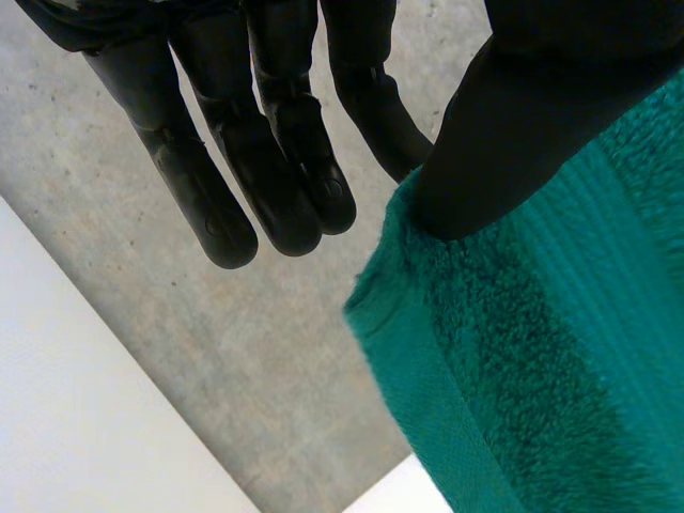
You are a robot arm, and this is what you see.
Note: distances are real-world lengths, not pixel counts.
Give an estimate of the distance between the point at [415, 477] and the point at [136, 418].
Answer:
~16.3 in
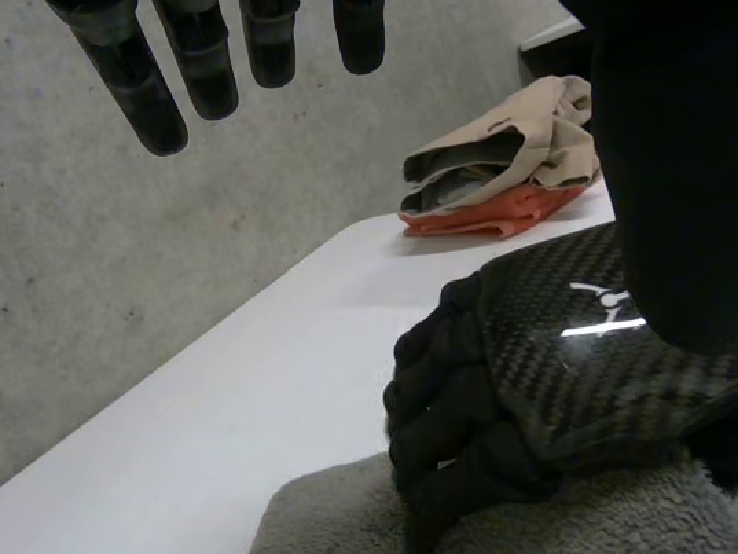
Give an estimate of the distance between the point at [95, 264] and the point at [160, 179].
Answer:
~5.6 in
